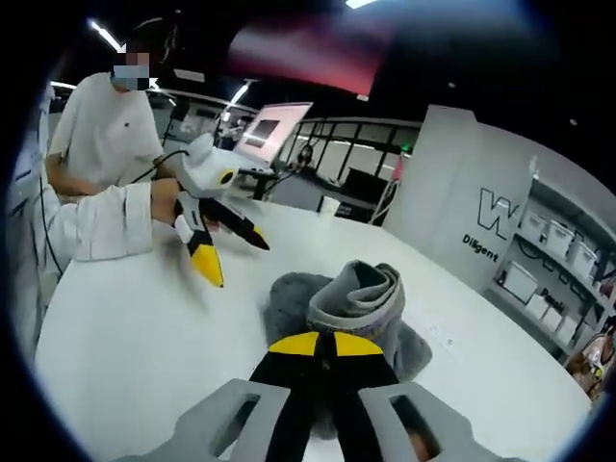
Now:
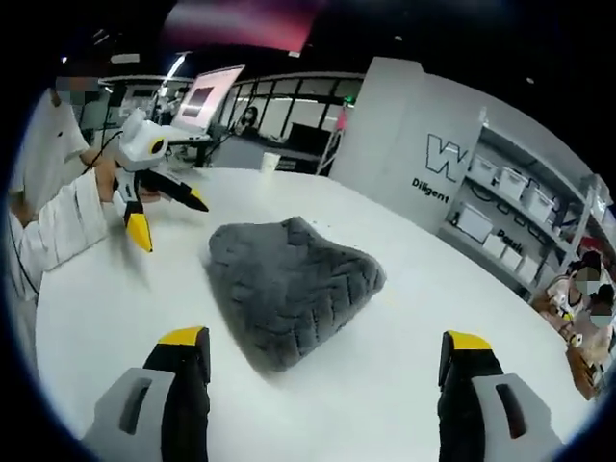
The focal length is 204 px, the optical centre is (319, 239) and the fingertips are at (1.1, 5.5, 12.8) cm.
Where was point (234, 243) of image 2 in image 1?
[304, 295]
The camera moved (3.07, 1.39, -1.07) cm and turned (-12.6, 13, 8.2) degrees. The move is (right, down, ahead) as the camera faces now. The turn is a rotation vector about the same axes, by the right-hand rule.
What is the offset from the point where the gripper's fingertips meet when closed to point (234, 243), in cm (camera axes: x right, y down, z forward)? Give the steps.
Match in image 1: (304, 295)
Lens distortion: too large to triangulate
Depth ~ 22.8 cm
Right of the camera ~ -10.1 cm
Down from the camera ~ 0.5 cm
Offset = (right, down, depth) - fingertips = (-10.1, 0.5, 22.8) - (1.1, 5.5, 12.8) = (-11.2, -5.0, 10.0) cm
Between the fingers? no
